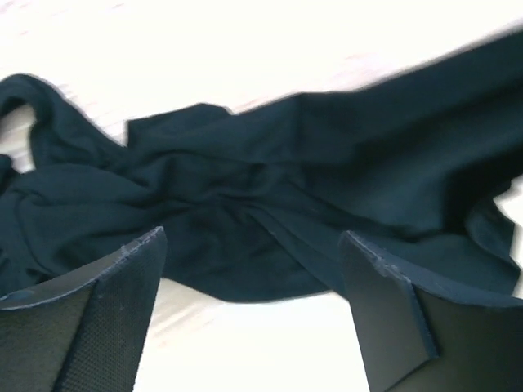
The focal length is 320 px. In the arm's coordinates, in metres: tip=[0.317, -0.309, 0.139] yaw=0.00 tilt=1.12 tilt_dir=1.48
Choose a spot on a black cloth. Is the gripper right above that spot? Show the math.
Black cloth: pixel (255, 167)
Where the gripper would land: (232, 253)
Offset right in the image: about 0.018 m
Offset up in the image: about 0.070 m
Image right, in the arm's axes = (cos(yaw), sin(yaw)) = (cos(0.00), sin(0.00)) = (1.000, 0.000)
Image up, in the arm's axes = (-sin(yaw), cos(yaw)) = (0.000, 1.000)
Move = offset right * image right + offset up * image up = 0.018 * (1.000, 0.000) + 0.070 * (0.000, 1.000) = (0.018, 0.070) m
New position = tip + move = (0.317, -0.309) + (0.018, 0.070) = (0.335, -0.239) m
Length of the move = sqrt(0.018^2 + 0.070^2) = 0.072 m
Lined up (within 0.02 m)? 0.072 >= 0.02, so no
